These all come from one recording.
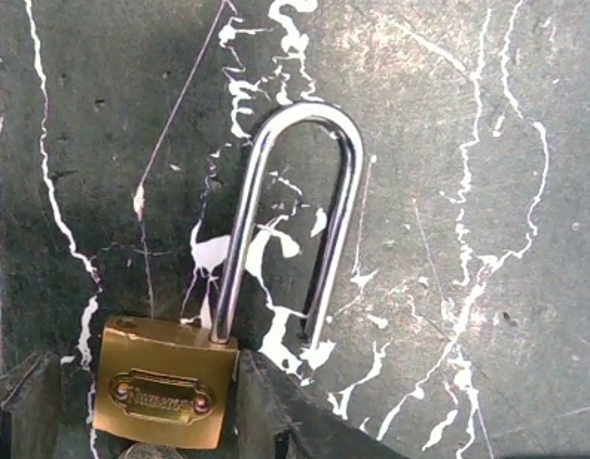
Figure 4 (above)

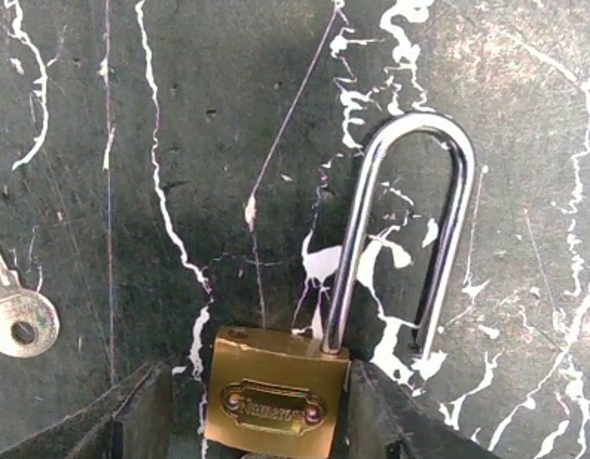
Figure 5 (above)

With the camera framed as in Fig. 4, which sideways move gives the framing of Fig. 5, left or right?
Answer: left
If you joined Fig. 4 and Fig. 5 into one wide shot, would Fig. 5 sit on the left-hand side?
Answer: yes
